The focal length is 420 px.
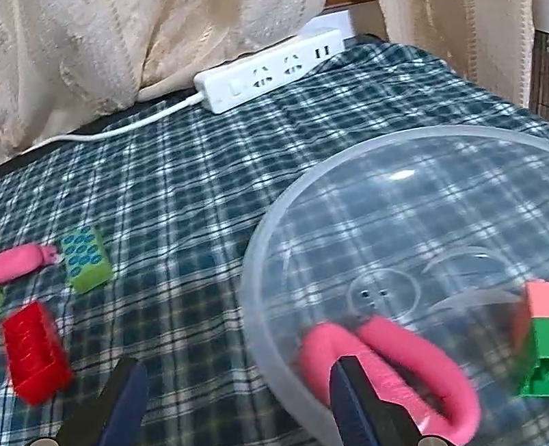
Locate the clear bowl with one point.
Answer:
(444,186)

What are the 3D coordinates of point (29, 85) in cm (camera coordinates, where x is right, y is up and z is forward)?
(-30.2, 18.0, 44.4)

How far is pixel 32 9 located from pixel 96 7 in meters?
0.072

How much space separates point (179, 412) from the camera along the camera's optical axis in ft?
0.601

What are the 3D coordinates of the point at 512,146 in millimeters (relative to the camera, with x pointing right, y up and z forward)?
(160, 54, 248)

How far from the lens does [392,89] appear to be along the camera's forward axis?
1.307 feet

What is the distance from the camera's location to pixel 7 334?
21.9cm

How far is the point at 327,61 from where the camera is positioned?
1.559 feet

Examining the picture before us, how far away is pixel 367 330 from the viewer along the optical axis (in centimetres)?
18.0

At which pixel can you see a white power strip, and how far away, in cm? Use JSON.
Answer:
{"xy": [273, 80], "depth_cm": 46.4}

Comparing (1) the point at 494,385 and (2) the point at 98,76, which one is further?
(2) the point at 98,76

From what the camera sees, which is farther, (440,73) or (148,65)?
(148,65)

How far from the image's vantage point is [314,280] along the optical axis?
0.760 ft

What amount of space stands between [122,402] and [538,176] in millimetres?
283

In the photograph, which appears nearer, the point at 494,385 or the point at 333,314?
the point at 494,385

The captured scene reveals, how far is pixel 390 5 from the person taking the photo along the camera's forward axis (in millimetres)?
512

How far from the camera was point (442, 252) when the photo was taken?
0.740ft

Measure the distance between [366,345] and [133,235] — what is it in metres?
0.200

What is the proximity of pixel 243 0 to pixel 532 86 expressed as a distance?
43.6 centimetres
